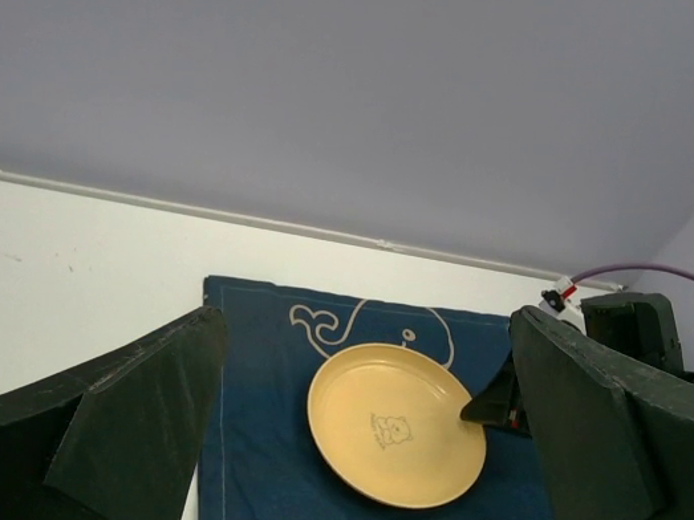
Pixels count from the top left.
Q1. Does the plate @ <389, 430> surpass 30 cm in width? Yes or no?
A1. No

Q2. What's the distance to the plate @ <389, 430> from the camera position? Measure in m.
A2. 0.557 m

